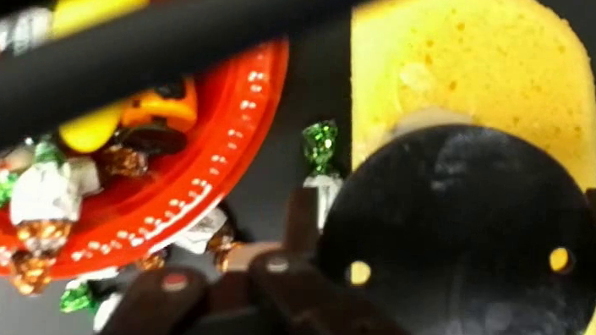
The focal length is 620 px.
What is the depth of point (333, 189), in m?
0.255
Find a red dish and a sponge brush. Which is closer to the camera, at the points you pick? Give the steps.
Red dish: pixel (245, 113), depth ≈ 21.7 cm
Sponge brush: pixel (482, 63), depth ≈ 16.8 cm
Depths: 16.8 < 21.7
Closer: sponge brush
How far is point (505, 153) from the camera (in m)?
0.145
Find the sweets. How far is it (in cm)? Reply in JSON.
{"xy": [320, 145], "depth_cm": 26.2}
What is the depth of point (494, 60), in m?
0.168
